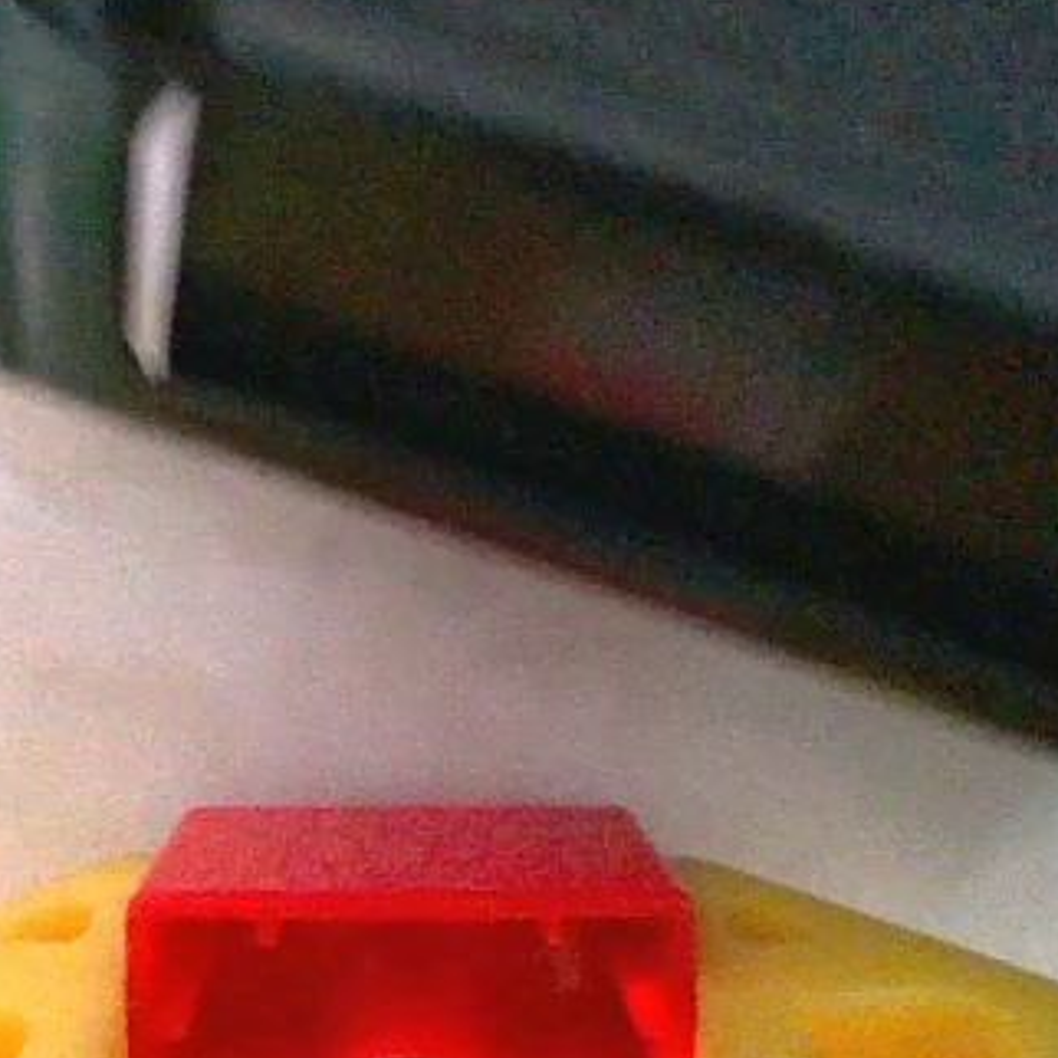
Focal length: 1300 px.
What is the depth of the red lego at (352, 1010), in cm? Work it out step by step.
Physical span ≈ 3.2 cm
Opposite edges: (126, 1010), (694, 1010)
Span in pixels = 694 - 126 = 568 px
Distance = focal length × physical span / span in pixels = 1300 × 3.2 / 568 = 7.3 cm
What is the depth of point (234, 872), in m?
0.076
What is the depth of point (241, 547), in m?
0.096
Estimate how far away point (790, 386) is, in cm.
5.7
